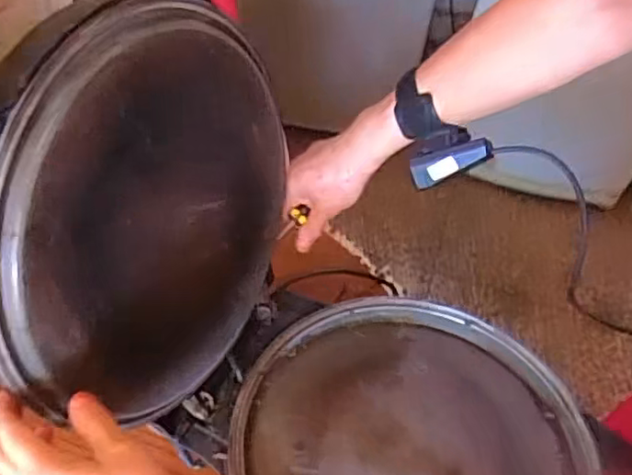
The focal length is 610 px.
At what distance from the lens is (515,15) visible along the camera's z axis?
1.544 feet

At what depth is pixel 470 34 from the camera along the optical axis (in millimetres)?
497

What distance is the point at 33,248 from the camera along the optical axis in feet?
1.145

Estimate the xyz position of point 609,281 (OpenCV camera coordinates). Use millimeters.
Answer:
(784, 126, 1746)

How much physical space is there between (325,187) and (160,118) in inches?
8.70

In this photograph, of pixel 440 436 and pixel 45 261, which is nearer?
pixel 45 261

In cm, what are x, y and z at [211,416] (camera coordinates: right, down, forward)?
(-10.3, 17.6, 57.4)

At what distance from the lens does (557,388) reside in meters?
0.619

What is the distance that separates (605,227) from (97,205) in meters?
1.711

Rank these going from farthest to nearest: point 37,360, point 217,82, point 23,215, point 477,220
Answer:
point 477,220, point 217,82, point 37,360, point 23,215

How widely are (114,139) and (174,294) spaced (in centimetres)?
15.0

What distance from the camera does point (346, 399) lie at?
2.042ft

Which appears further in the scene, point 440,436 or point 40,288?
point 440,436

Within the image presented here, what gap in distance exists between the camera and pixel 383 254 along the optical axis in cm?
171.5

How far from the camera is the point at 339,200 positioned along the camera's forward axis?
625mm

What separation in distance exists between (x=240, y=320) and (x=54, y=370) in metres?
0.227

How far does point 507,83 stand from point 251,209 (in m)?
0.233

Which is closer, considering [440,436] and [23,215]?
[23,215]

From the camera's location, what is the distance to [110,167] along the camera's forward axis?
1.276ft

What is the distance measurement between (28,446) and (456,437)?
41.7cm

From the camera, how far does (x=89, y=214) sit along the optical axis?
0.381m

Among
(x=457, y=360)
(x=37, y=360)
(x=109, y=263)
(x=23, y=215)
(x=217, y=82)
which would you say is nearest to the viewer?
(x=23, y=215)

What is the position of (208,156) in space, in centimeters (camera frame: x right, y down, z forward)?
(-8.8, -6.4, 48.5)
